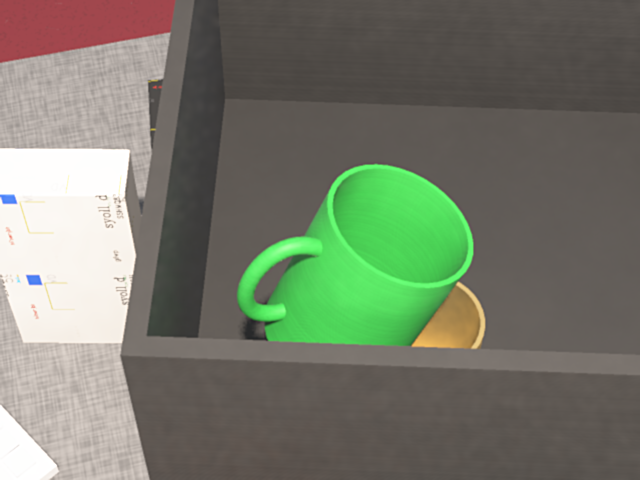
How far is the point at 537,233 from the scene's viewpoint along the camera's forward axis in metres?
0.973

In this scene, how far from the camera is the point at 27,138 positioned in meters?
1.030

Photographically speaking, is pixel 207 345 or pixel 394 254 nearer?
pixel 207 345

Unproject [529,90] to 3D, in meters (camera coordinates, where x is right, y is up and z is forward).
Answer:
(0.177, 0.126, 1.033)

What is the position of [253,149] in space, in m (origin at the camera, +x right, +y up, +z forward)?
(-0.056, 0.076, 1.022)

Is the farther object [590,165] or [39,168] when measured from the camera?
[590,165]

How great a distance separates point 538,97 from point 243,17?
10.28 inches

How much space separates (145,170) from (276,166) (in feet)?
0.356

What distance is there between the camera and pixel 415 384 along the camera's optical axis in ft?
2.181

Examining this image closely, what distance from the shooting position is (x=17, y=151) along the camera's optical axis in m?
0.788

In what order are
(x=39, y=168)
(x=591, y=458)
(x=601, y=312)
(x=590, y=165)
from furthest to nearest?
(x=590, y=165)
(x=601, y=312)
(x=39, y=168)
(x=591, y=458)

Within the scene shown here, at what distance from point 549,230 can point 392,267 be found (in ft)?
0.799

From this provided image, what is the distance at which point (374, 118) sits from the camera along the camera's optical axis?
104.4cm

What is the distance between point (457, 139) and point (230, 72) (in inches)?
7.86

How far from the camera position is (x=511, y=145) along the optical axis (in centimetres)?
102.7

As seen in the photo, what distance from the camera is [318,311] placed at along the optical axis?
0.703 meters

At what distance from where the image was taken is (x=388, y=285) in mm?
668
